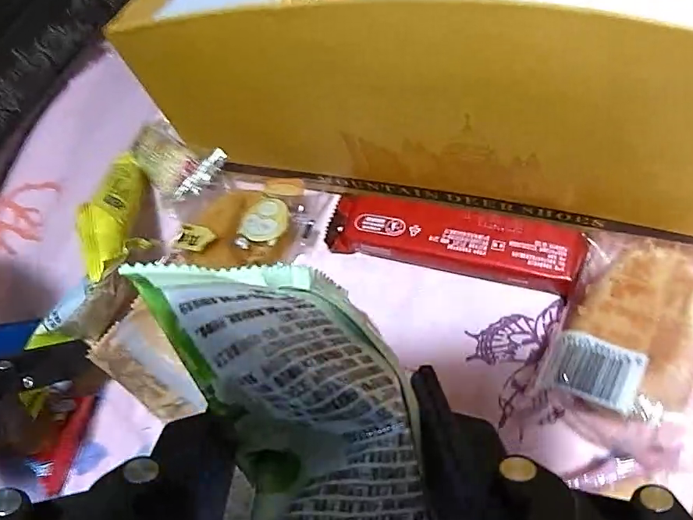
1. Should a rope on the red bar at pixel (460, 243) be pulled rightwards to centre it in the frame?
no
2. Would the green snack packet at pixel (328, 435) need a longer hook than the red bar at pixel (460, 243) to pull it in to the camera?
no
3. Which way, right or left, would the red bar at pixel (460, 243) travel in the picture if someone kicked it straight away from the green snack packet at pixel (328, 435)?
right
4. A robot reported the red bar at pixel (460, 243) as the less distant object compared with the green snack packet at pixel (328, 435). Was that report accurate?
no
